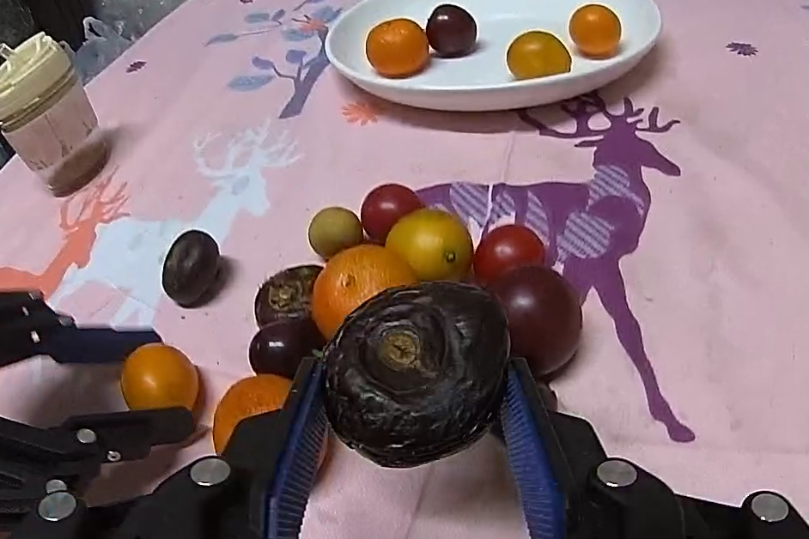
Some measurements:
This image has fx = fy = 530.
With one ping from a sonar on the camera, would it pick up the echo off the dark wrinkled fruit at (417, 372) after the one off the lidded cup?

no

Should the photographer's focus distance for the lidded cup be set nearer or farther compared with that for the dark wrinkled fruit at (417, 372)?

farther

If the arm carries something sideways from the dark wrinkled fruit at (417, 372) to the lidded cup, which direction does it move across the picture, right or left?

left

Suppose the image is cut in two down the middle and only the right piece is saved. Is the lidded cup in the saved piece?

no

